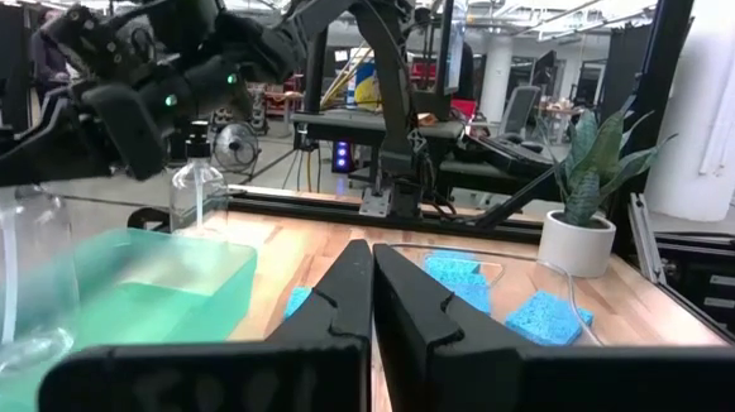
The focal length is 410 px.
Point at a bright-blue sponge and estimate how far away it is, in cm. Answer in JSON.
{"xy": [543, 321], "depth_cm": 48.2}
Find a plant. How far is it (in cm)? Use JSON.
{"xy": [593, 171], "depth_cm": 59.0}
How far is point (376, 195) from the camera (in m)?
0.777
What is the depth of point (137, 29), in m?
0.309
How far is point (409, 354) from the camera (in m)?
0.071
